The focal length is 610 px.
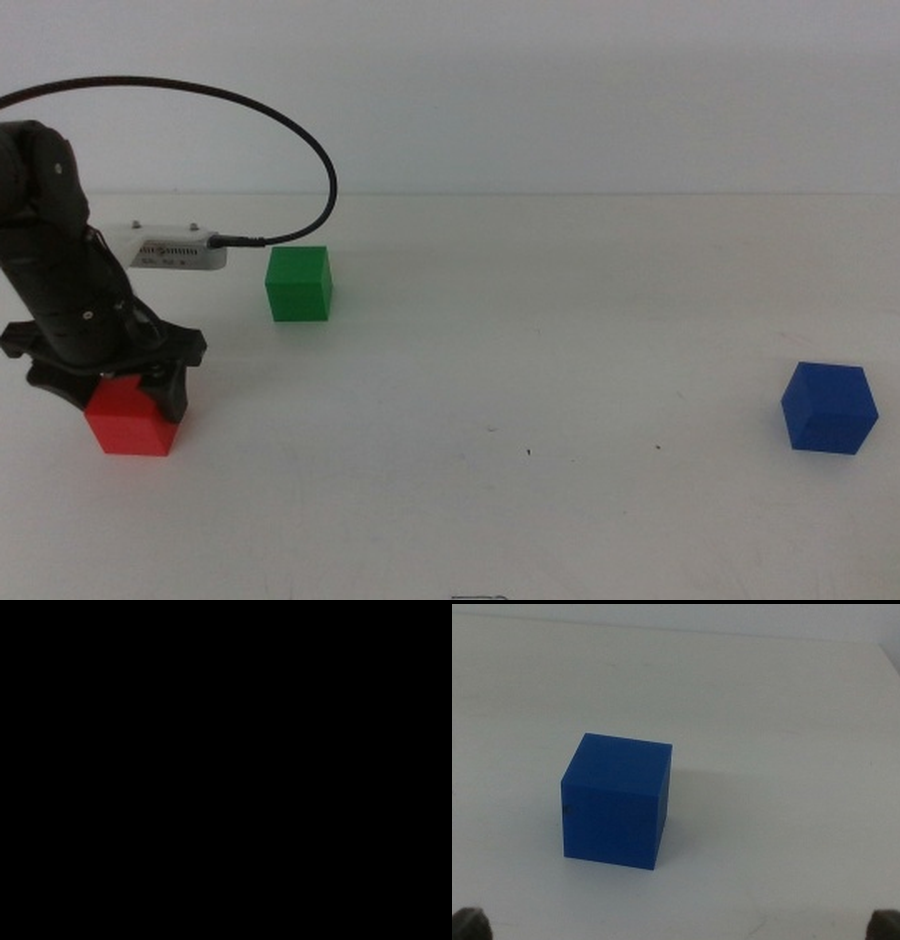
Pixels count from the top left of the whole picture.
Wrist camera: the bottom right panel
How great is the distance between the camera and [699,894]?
0.309 metres

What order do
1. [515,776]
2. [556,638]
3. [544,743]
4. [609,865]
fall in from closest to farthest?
[609,865]
[515,776]
[544,743]
[556,638]

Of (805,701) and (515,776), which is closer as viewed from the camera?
(515,776)

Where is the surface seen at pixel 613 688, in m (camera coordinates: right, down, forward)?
(-0.053, -0.070, 0.507)

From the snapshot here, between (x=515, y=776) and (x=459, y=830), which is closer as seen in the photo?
(x=459, y=830)

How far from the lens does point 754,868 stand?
330 mm

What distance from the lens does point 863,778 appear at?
41.7cm

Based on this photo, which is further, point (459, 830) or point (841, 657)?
point (841, 657)

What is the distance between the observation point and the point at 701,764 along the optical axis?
16.39 inches

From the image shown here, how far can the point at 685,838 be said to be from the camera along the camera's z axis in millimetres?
347

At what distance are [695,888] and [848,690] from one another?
0.292 meters

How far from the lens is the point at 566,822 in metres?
0.310

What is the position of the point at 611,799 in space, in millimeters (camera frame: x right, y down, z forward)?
(-32, 14, 298)

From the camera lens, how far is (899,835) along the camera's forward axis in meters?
0.365

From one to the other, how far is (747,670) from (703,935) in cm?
32.4

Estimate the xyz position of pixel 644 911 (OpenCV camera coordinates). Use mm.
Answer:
(-15, 69, 297)

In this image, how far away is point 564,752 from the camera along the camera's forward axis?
1.358ft

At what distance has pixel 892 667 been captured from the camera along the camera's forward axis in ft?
1.920

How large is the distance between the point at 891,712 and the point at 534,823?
310mm

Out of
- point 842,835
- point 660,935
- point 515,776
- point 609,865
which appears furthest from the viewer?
point 515,776

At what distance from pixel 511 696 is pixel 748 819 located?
22.5 cm

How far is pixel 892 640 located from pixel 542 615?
352 millimetres

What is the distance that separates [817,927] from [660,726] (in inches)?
8.20
